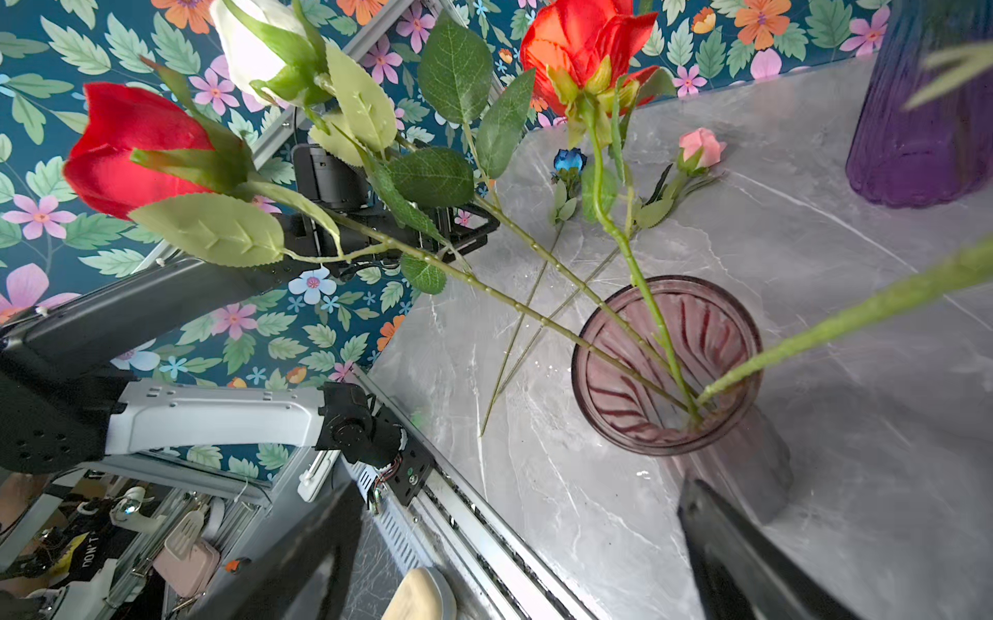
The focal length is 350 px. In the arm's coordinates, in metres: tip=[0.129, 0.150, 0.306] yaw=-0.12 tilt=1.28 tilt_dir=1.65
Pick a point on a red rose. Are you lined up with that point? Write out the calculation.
Red rose: pixel (125, 190)
Spot straight below the gripper: (729, 592)
Gap right in the picture ≈ -0.127 m
Gap up in the picture ≈ 0.110 m
Picture right, in the arm's axes = (cos(yaw), sin(yaw)) = (cos(-0.12), sin(-0.12)) = (0.993, -0.120)
Picture up, in the arm's axes = (-sin(yaw), cos(yaw)) = (0.120, 0.993)
Move = gap right × picture right + gap up × picture up = -0.127 × (0.993, -0.120) + 0.110 × (0.120, 0.993) = (-0.113, 0.124) m
New position = tip + move = (0.129, 0.150) + (-0.113, 0.124) = (0.016, 0.274) m
Length of the move = √((-0.113)² + 0.124²) = 0.168 m
Lined up (within 0.02 m)? 0.168 ≥ 0.02, so no
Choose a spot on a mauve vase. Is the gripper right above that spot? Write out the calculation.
Mauve vase: pixel (732, 450)
Spot straight below the gripper: (729, 592)
Gap right in the picture ≈ 0.047 m
Gap up in the picture ≈ 0.050 m
Picture right, in the arm's axes = (cos(yaw), sin(yaw)) = (cos(-0.12), sin(-0.12)) = (0.993, -0.120)
Picture up, in the arm's axes = (-sin(yaw), cos(yaw)) = (0.120, 0.993)
Move = gap right × picture right + gap up × picture up = 0.047 × (0.993, -0.120) + 0.050 × (0.120, 0.993) = (0.053, 0.044) m
New position = tip + move = (0.129, 0.150) + (0.053, 0.044) = (0.182, 0.194) m
Length of the move = √(0.053² + 0.044²) = 0.069 m
Lined up (within 0.02 m)? 0.069 ≥ 0.02, so no
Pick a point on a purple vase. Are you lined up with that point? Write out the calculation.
Purple vase: pixel (922, 151)
Spot straight below the gripper: (729, 592)
Gap right in the picture ≈ 0.276 m
Gap up in the picture ≈ 0.261 m
Picture right, in the arm's axes = (cos(yaw), sin(yaw)) = (cos(-0.12), sin(-0.12)) = (0.993, -0.120)
Picture up, in the arm's axes = (-sin(yaw), cos(yaw)) = (0.120, 0.993)
Move = gap right × picture right + gap up × picture up = 0.276 × (0.993, -0.120) + 0.261 × (0.120, 0.993) = (0.305, 0.226) m
New position = tip + move = (0.129, 0.150) + (0.305, 0.226) = (0.434, 0.376) m
Length of the move = √(0.305² + 0.226²) = 0.380 m
Lined up (within 0.02 m)? 0.380 ≥ 0.02, so no
